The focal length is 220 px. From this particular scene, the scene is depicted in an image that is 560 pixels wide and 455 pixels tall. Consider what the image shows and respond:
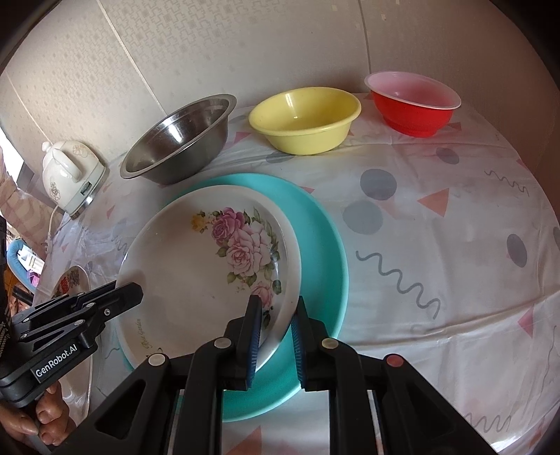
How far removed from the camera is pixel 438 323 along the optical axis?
0.099 meters

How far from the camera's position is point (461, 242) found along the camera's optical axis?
117 mm

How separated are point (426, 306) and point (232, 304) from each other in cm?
12.9

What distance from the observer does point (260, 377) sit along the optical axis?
11.1 cm

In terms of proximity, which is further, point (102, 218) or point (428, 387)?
point (102, 218)

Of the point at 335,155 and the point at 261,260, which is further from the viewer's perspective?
the point at 335,155

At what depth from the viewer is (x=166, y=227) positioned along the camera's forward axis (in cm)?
17.5

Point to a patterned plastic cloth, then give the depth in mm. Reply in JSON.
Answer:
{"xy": [438, 245], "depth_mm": 122}

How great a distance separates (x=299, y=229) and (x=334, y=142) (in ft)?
0.329

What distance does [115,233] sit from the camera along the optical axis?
23.0 centimetres

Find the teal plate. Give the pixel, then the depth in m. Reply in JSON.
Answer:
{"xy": [326, 252], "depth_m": 0.135}

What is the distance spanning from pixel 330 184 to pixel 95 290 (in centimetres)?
21.7

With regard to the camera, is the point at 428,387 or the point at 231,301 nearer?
the point at 428,387

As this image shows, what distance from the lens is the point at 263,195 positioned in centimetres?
15.1

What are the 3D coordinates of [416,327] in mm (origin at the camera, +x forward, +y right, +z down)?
(103, 85, 50)

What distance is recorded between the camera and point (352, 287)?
12.8 cm

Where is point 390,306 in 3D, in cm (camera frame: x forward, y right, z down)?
(11.5, 7.0, 3.8)

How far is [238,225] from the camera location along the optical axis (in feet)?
0.542

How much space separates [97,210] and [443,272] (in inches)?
19.08
